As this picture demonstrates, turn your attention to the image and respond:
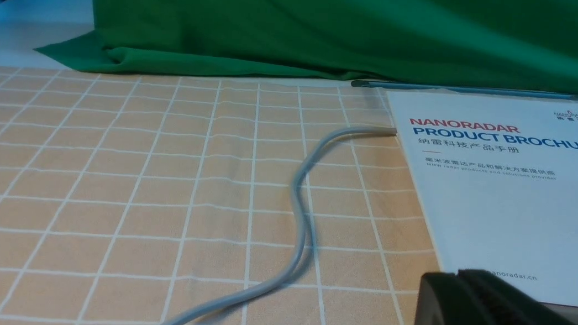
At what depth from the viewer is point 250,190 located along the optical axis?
0.36m

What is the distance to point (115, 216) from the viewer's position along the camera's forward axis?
322 mm

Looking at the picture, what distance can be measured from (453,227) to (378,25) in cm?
30.7

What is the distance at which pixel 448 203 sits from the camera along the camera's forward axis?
326 millimetres

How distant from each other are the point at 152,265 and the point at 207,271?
32 millimetres

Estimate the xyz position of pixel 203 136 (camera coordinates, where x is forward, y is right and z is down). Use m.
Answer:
(0.425, -0.073, -0.022)

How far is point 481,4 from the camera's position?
1.823 feet

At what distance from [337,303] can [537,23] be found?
44.3 centimetres

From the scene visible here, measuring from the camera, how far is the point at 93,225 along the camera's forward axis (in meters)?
0.31

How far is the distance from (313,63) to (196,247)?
324 mm

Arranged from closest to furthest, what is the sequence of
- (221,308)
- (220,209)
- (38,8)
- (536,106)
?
1. (221,308)
2. (220,209)
3. (536,106)
4. (38,8)

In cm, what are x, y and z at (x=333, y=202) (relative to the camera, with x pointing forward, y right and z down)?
(35.5, 3.2, 2.9)

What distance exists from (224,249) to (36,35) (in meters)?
0.46

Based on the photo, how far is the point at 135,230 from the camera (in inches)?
12.22

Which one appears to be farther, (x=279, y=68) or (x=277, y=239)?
(x=279, y=68)

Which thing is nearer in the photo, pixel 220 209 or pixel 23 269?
pixel 23 269

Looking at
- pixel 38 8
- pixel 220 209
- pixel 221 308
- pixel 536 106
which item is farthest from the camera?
pixel 38 8

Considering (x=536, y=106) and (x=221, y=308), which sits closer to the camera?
(x=221, y=308)

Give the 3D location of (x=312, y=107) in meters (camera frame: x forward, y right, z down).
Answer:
(0.493, 0.023, -0.054)

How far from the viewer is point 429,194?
0.33 metres

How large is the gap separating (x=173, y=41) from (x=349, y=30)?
7.44 inches

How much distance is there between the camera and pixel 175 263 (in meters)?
0.29

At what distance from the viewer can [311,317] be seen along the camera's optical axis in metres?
0.26
